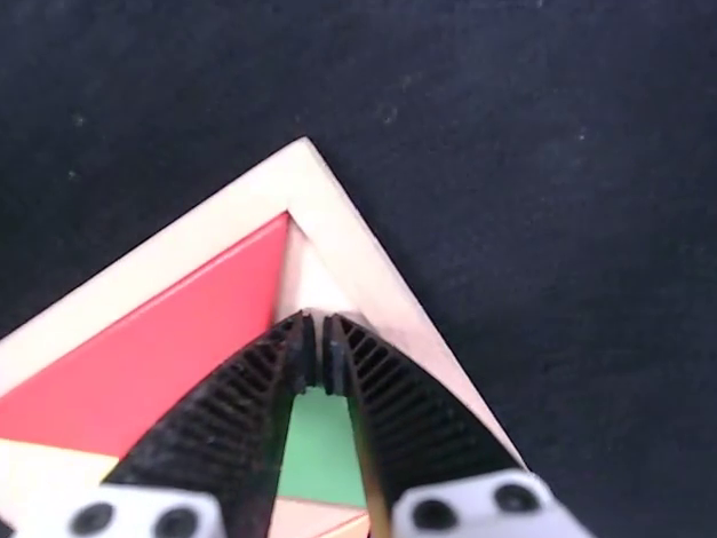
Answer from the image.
Is the red triangle at (162, 327) less than 0.083 m away from where the picture was taken?
Answer:
No
The point at (92, 109) — depth?
Answer:
0.10 m
I'd like to know the distance between the point at (613, 215) and the red triangle at (162, 327).
Answer:
0.10 m
How far away from the viewer does the point at (127, 416) sit?
Answer:
0.13 m
Camera-to-point at (400, 455) range?
Answer:
0.09 m
How far off is the point at (41, 429) from whoever took this picture?
Answer:
0.13 m
